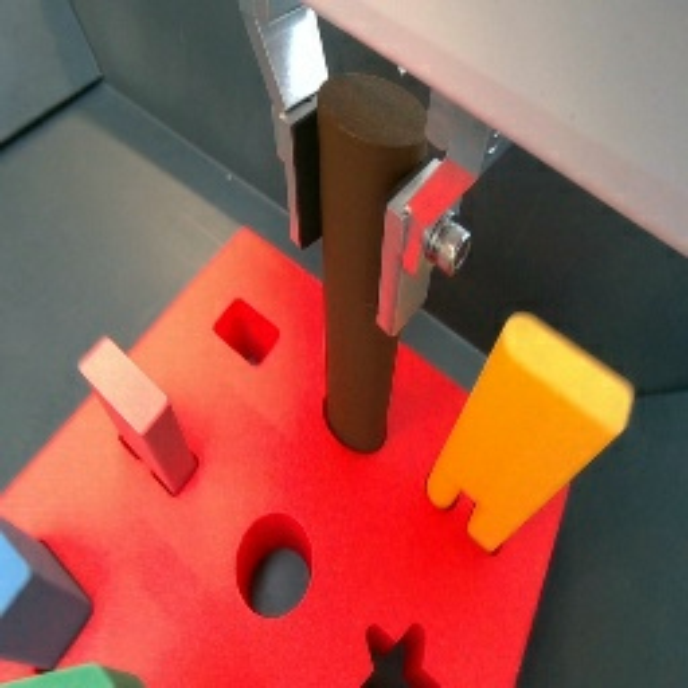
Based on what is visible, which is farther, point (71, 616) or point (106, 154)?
point (106, 154)

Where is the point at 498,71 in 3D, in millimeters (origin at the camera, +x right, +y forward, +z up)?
(27, 69, 34)

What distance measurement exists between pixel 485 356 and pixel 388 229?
21.7cm

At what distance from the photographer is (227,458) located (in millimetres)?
214

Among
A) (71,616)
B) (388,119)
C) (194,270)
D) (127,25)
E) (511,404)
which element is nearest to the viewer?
(388,119)

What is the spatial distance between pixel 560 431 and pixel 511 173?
6.08 inches

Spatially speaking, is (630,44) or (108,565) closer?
(630,44)

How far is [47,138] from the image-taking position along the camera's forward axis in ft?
1.27

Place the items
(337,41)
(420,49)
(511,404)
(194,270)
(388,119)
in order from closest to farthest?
(420,49), (388,119), (511,404), (337,41), (194,270)

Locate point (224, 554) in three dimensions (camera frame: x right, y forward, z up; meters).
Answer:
(-0.052, 0.194, -0.074)

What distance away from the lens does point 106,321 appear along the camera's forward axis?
0.30m

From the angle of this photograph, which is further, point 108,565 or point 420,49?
point 108,565

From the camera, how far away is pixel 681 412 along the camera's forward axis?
0.772ft

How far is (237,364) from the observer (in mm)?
238

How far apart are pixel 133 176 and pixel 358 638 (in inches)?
13.44

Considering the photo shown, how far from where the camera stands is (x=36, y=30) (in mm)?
392

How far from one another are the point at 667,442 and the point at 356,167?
22.5 centimetres

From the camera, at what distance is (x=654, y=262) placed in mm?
223

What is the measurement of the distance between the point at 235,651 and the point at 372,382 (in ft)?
0.34

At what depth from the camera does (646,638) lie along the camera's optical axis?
0.18 meters

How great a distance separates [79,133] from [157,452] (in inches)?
13.00

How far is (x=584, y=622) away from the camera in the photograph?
202 mm

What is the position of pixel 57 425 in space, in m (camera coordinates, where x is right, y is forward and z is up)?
(-0.180, 0.269, -0.040)
